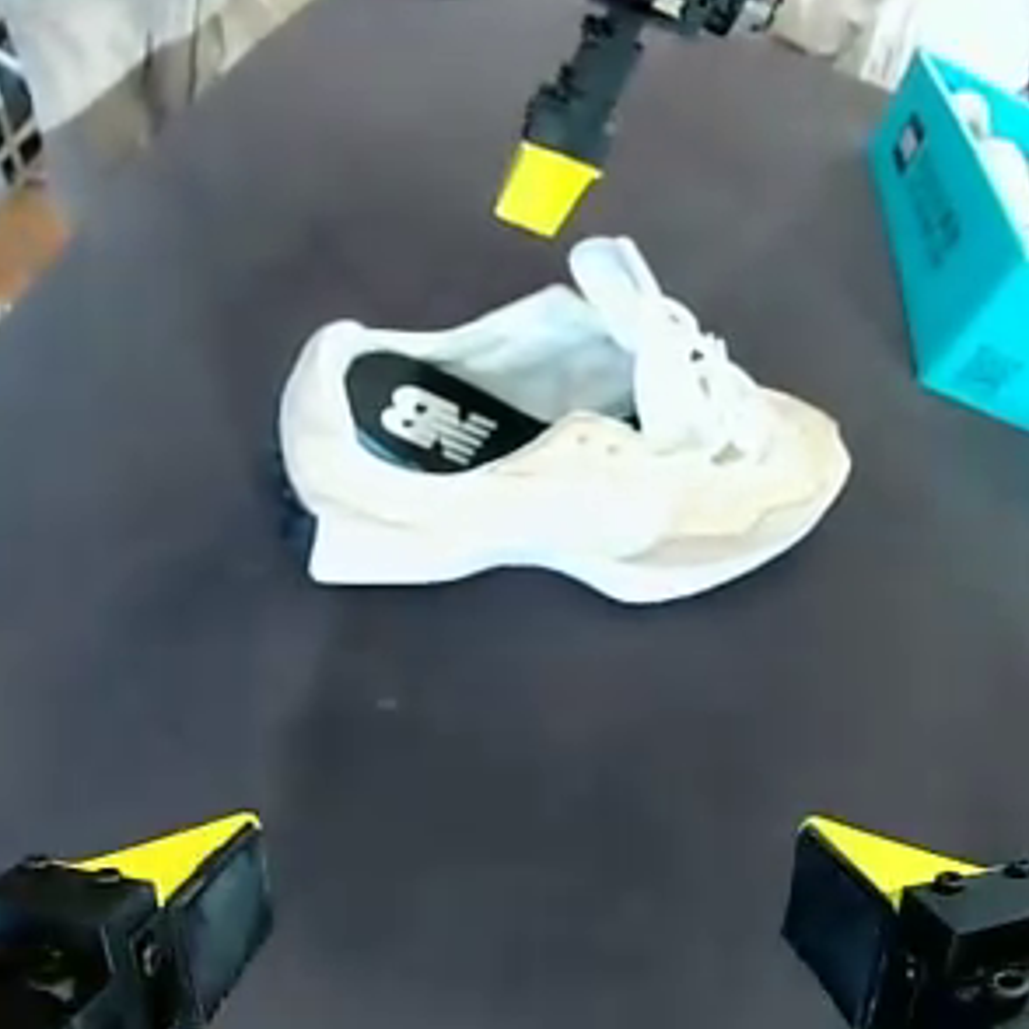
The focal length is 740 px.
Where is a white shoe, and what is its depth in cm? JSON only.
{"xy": [589, 439], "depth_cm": 28.0}
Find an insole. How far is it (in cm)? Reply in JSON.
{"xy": [432, 421], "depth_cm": 31.3}
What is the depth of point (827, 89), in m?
0.701
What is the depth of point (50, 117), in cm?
72.3
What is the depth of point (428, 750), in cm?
32.4
